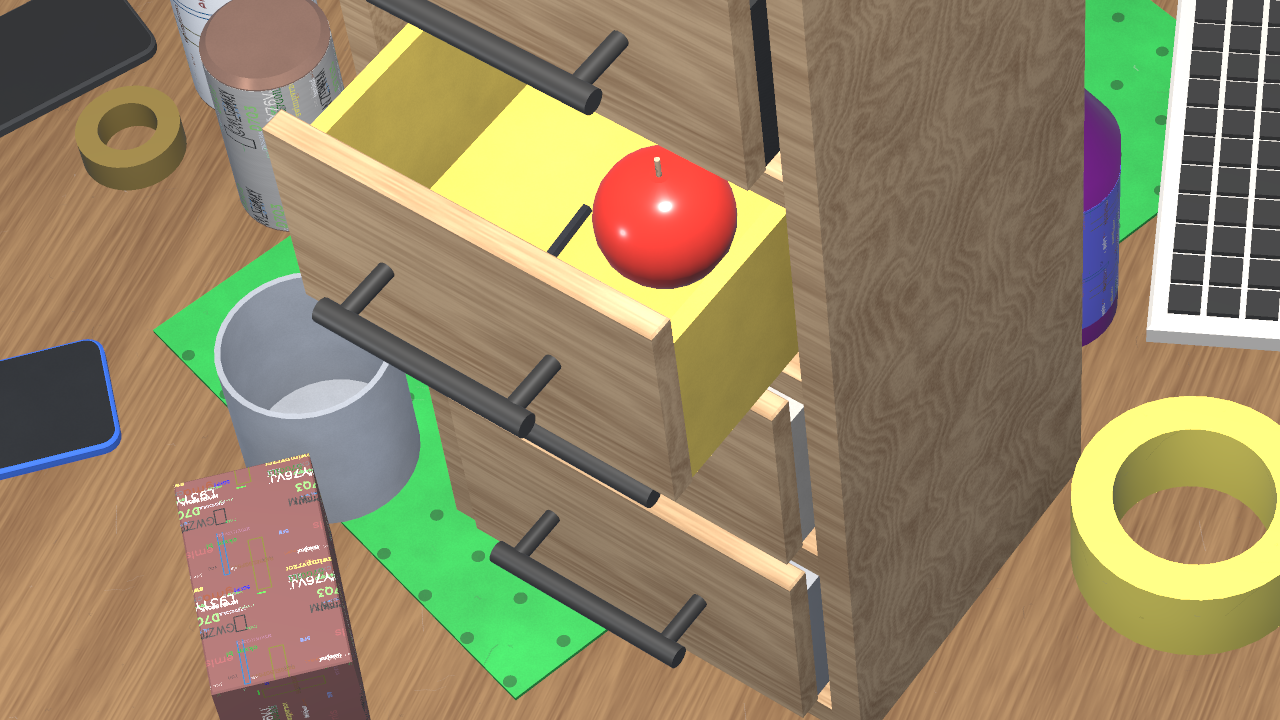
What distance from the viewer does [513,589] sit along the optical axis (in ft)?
5.944

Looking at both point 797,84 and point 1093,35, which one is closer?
point 797,84

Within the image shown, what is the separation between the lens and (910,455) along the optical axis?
1.623 meters

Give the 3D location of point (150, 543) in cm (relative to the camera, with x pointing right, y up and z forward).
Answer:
(-24.0, -9.0, 184.9)

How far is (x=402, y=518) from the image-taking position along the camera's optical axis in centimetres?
184.2

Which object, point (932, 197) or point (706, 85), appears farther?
point (932, 197)

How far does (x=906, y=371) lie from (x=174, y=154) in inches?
21.78

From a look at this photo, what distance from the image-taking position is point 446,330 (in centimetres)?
151.5

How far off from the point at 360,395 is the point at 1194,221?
434 millimetres

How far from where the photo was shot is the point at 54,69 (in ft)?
6.649

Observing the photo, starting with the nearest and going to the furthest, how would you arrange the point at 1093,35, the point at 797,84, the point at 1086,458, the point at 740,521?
the point at 797,84 < the point at 740,521 < the point at 1086,458 < the point at 1093,35

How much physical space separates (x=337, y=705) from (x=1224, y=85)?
1.870 feet

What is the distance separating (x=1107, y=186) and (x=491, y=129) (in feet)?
1.071

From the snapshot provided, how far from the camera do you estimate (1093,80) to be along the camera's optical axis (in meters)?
1.966

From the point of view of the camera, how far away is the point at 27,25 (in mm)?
2047

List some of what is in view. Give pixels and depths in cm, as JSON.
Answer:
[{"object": "can", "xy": [263, 80], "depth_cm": 185.6}]

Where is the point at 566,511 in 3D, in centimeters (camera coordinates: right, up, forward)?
(-3.4, -7.0, 173.3)

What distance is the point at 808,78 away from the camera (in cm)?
136.0
